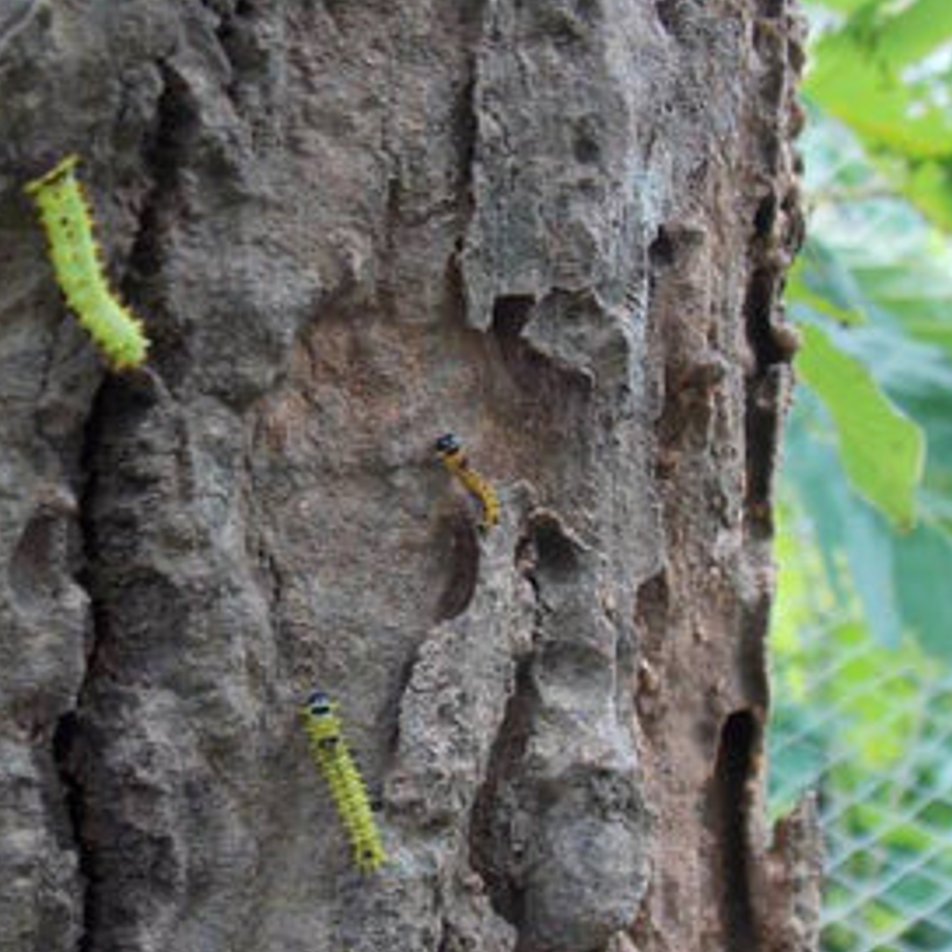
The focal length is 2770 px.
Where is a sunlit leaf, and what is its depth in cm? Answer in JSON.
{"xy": [862, 425], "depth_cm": 40.5}
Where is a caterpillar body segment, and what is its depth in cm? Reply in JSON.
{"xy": [85, 267], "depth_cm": 26.4}
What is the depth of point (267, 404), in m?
0.28
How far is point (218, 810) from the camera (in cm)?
28.2
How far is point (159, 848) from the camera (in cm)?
28.0
